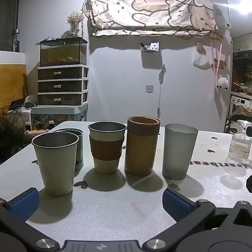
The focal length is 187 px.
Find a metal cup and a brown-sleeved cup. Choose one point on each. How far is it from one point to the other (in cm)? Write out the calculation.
Metal cup: pixel (55, 162), depth ≈ 30.0 cm
Brown-sleeved cup: pixel (107, 147), depth ≈ 38.3 cm
Difference across the image ≈ 9.1 cm
Depth difference = 38.3 − 30.0 = 8.3 cm
Straight-line distance = √(difference across the image² + depth difference²) = √(9.1² + 8.3²) = 12.3 cm
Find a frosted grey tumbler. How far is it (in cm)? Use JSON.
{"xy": [178, 151], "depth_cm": 36.3}
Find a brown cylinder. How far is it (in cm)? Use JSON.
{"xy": [142, 146], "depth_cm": 38.3}
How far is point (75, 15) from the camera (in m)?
1.08
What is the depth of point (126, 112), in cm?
138.9
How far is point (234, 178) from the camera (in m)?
0.38
